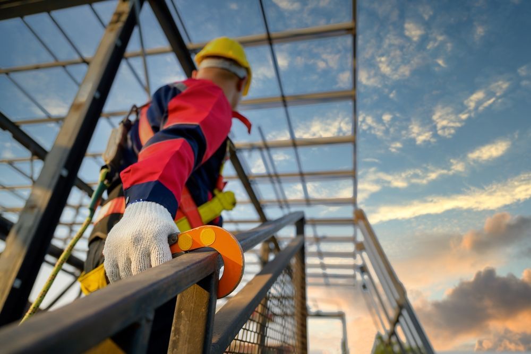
The real-world distance between the yellow hard hat at pixel [227, 53] and point [22, 3] is approximately 104.5 cm.
For the yellow rope versus the yellow hard hat, closer to the camera is the yellow rope.
The distance between the lens and the white knit glove is 71.2 cm.
